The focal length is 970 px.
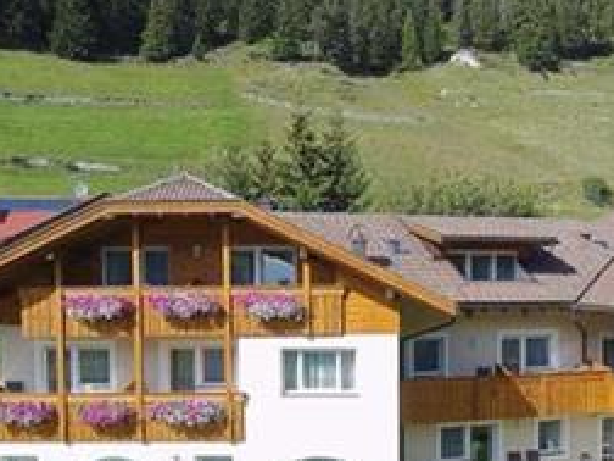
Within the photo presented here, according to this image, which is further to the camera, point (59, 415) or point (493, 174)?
point (493, 174)

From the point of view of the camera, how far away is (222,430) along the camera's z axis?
23.2 meters

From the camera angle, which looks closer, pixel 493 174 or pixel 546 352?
pixel 546 352

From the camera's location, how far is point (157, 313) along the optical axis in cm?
2330

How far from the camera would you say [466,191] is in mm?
55113

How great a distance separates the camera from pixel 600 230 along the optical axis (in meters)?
32.1

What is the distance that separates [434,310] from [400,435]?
148 inches

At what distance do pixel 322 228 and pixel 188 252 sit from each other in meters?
5.78

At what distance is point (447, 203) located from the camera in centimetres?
5429

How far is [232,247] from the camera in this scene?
23720 millimetres

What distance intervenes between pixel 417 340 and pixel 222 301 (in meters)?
6.12

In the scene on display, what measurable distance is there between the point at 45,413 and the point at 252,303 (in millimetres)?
5497

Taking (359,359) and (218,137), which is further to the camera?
(218,137)

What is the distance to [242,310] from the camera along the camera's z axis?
23231mm

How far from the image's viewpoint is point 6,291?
80.9ft

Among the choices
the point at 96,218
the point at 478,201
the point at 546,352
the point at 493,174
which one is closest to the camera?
the point at 96,218

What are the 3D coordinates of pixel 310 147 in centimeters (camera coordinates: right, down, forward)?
(27, -476, 5605)

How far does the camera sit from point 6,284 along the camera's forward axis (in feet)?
80.2

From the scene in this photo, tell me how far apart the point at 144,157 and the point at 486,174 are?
26014 millimetres

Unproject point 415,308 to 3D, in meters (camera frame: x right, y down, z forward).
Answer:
(2.95, 2.11, 26.05)

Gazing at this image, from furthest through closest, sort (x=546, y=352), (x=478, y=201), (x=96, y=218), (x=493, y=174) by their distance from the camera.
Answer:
1. (x=493, y=174)
2. (x=478, y=201)
3. (x=546, y=352)
4. (x=96, y=218)

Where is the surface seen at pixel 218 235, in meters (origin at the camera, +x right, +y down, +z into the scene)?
(-2.14, 0.12, 23.97)

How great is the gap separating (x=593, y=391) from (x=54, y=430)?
46.9 feet
